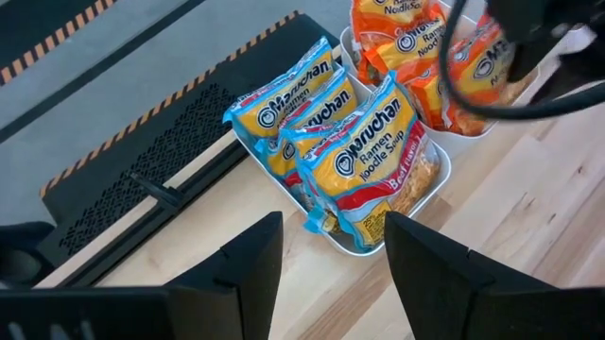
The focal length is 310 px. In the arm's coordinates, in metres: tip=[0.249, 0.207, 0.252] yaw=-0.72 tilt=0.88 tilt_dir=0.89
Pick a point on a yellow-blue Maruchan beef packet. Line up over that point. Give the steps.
Yellow-blue Maruchan beef packet: pixel (257, 112)
Going straight down, the gripper lands at: (326, 309)
Gap right in the image ≈ -0.062 m
Gap up in the image ≈ 0.162 m
Image right, in the arm's axes = (cos(yaw), sin(yaw)) = (cos(-0.72), sin(-0.72)) = (0.752, -0.659)
Image up, in the arm's axes = (-sin(yaw), cos(yaw)) = (0.659, 0.752)
Move = gap right * image right + gap up * image up = -0.062 * (0.752, -0.659) + 0.162 * (0.659, 0.752) = (0.060, 0.163) m
New position = tip + move = (0.249, 0.207) + (0.060, 0.163) = (0.309, 0.370) m
Distance to move = sqrt(0.060^2 + 0.163^2) = 0.174 m
Lined up before moving (within 0.02 m)? 0.174 >= 0.02, so no
